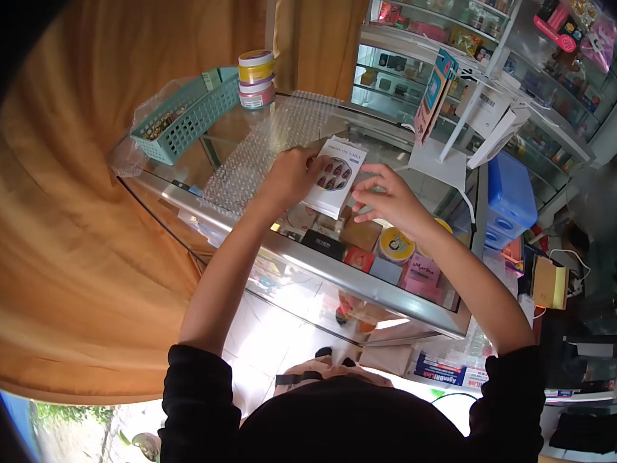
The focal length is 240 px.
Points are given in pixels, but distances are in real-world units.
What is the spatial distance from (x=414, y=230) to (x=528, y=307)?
0.53m

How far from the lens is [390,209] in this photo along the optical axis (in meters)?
0.27

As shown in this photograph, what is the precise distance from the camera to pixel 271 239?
0.35 meters

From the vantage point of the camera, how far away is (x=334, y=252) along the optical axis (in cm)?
50.7

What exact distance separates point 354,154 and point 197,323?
0.33 metres

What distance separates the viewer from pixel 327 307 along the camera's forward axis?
1.28 m

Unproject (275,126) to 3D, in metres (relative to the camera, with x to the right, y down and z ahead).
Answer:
(-0.073, -0.217, 0.454)

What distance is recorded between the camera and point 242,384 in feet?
3.62

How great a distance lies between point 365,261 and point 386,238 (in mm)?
72

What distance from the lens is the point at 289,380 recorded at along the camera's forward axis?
0.41 meters

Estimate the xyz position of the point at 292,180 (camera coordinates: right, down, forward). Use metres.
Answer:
(-0.021, -0.065, 0.298)

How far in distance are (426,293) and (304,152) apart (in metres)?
0.34

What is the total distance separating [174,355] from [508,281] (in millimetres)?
717

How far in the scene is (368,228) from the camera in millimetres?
539

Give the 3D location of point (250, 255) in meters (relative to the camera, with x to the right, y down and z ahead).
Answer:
(-0.069, 0.028, 0.278)

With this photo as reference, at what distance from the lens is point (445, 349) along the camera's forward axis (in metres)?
0.38

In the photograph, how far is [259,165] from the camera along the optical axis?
404mm

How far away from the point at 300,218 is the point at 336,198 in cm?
25.1
